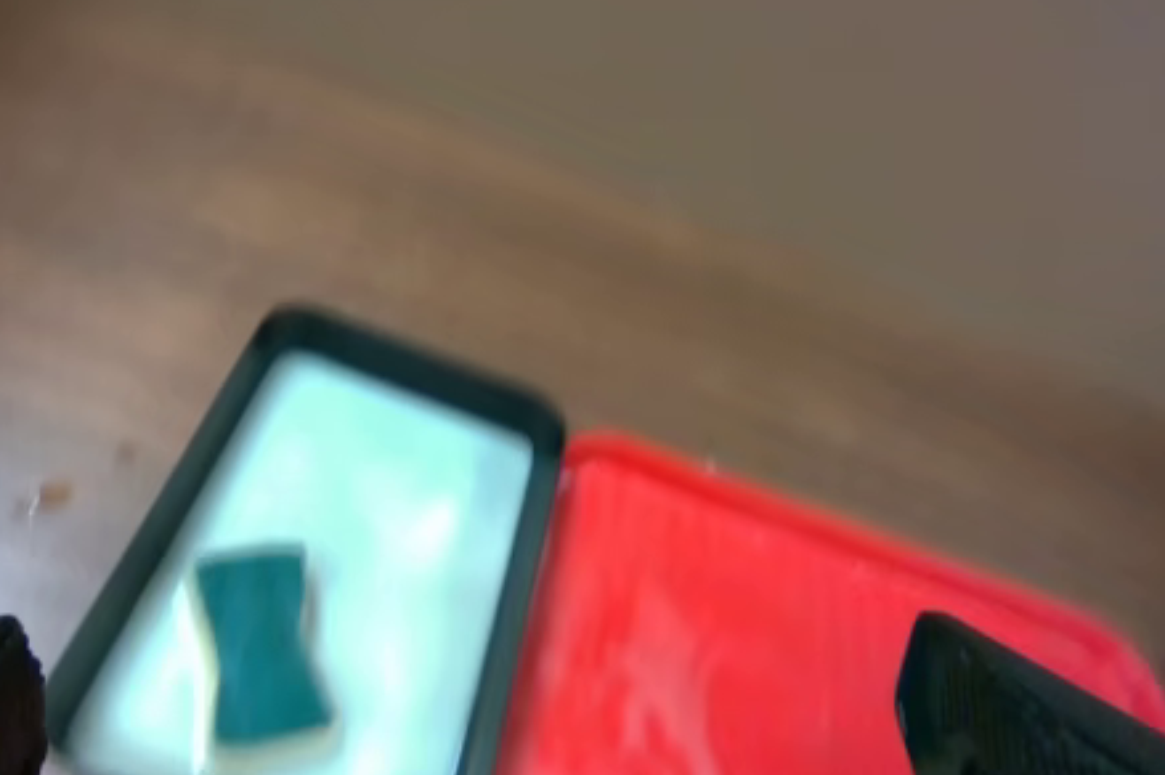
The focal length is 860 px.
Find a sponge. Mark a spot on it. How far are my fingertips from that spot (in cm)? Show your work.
Where the fingertips would meet: pixel (462, 662), depth ≈ 9.5 cm
Sponge: pixel (272, 712), depth ≈ 36.9 cm
Ahead = object depth − fingertip depth = 36.9 − 9.5 = 27.4 cm
Right of the fingertips ≈ -8.5 cm
Down from the fingertips ≈ 11.9 cm
Straight-line distance = √(ahead² + right² + down²) = √(27.4² + (-8.5)² + 11.9²) = 31.1 cm
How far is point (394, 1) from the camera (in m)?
0.655
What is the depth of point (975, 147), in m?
0.617
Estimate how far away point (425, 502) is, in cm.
48.5
